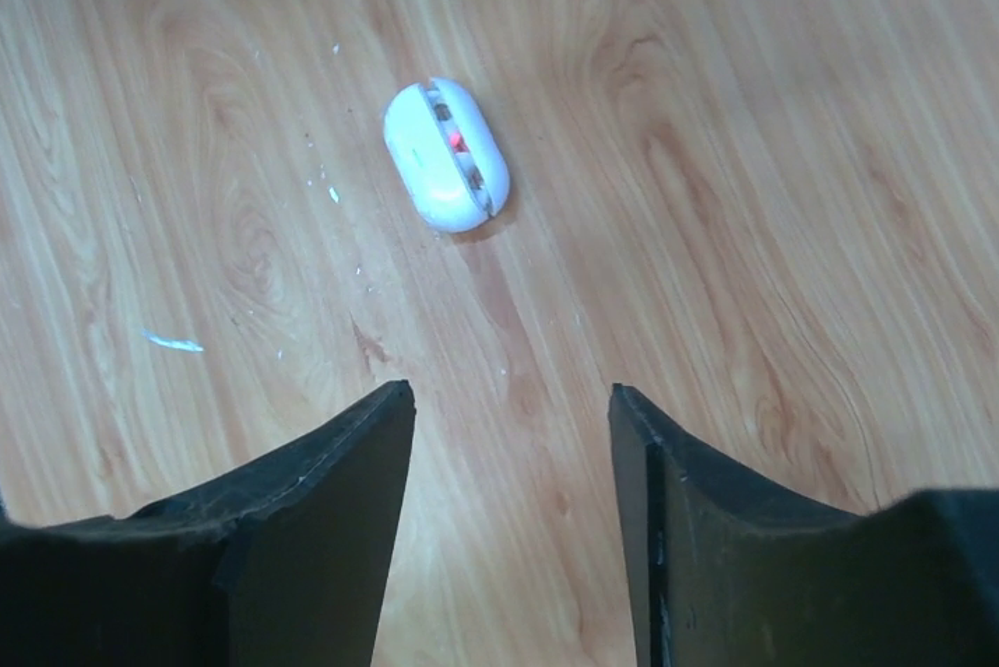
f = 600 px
[request] Report fingertip-to-white charging case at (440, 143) range. Reply in plain English.
[reply] About 5.7 in from the white charging case.
[request] Report fingertip-to-white scratch at (173, 344) range. Reply in plain English.
[reply] About 8.6 in from the white scratch at (173, 344).
